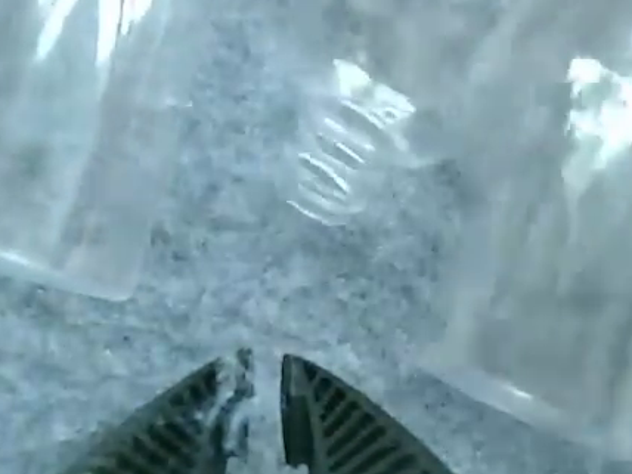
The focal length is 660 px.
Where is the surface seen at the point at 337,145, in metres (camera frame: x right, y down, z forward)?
(0.004, -0.019, 0.138)

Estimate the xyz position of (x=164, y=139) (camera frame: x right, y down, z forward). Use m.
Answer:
(-0.030, -0.019, 0.132)

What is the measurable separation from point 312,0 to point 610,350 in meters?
0.098

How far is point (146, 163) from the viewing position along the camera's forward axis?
0.131 metres

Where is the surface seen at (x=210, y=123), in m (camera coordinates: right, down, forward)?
(-0.021, -0.023, 0.134)

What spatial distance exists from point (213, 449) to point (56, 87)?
3.01 inches

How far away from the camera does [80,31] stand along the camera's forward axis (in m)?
0.132

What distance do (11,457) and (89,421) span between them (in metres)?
0.015

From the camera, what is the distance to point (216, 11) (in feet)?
0.448

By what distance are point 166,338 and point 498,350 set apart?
0.068 metres

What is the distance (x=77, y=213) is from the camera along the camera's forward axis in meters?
0.128

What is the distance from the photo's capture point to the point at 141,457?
94 mm

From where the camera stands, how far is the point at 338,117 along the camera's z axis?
13.8cm

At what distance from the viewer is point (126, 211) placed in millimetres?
130

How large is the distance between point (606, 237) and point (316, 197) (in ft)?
0.212

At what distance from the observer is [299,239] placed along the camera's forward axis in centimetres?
13.5

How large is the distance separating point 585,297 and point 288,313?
0.065 meters

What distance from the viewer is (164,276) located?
13.0 centimetres
